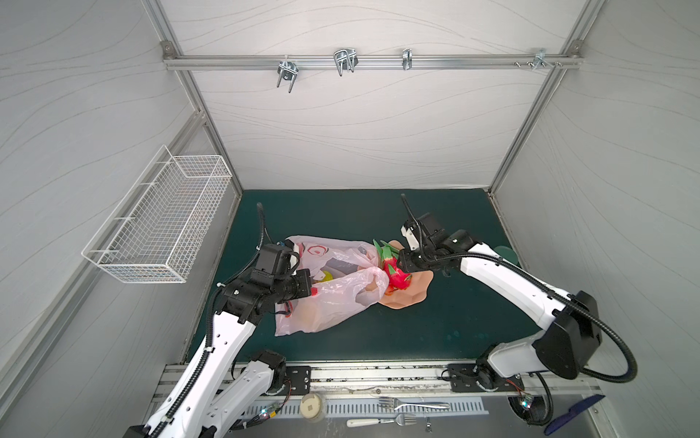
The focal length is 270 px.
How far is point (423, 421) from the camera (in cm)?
69.5
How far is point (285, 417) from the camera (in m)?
0.70
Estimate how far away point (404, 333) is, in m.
0.84
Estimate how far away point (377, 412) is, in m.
0.71
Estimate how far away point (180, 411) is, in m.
0.39
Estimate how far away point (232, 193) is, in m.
1.25
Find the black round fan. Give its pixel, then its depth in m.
(531, 408), 0.734 m
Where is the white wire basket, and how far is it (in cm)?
(174, 204), 75.9 cm
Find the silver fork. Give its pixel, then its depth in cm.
(396, 404), 69.9 cm
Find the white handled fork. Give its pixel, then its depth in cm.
(403, 419), 69.9 cm
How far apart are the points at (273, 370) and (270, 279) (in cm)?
26.2
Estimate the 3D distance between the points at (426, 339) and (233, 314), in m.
0.60
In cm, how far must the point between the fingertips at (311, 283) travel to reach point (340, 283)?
8.9
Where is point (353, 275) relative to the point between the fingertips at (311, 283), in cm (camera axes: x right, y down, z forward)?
11.8, -2.9, -2.8
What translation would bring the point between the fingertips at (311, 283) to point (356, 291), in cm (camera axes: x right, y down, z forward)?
12.4, 1.0, -4.1
